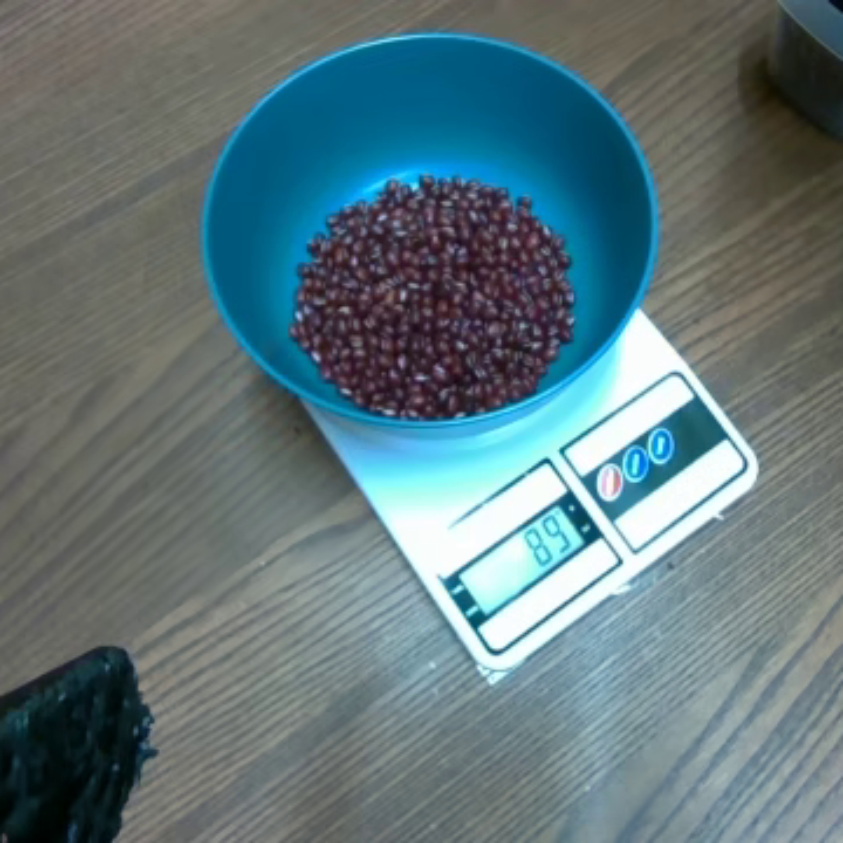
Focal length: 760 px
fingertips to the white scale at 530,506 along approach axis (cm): 20.7
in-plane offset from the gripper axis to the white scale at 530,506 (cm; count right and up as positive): (0.7, -10.4)
